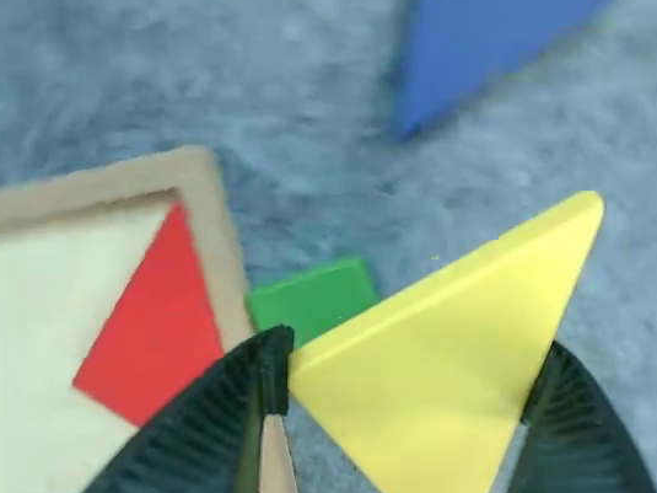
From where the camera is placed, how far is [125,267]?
16.9cm

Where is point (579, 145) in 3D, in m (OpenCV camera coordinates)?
(0.067, -0.027, 0.145)

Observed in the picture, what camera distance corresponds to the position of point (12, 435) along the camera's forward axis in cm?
18.7

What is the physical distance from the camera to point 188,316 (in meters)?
0.161

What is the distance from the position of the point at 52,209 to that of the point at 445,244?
11.2 centimetres

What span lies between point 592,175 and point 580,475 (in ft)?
0.293

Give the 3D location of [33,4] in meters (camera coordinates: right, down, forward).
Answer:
(-0.083, -0.068, 0.160)

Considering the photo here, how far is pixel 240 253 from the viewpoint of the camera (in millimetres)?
163

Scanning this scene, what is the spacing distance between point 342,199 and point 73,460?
0.123 m

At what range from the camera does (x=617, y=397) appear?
6.15 inches

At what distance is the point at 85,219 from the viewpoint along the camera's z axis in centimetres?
16.8

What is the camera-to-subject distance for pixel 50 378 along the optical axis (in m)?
0.181

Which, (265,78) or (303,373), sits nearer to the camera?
(303,373)

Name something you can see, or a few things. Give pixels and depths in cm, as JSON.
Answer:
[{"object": "dark blue triangle", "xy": [483, 25], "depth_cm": 13.4}]

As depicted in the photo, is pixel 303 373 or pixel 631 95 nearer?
pixel 303 373

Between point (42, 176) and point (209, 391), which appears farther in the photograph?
point (42, 176)

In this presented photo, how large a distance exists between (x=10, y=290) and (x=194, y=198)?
0.070 m

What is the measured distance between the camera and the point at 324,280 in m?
0.154
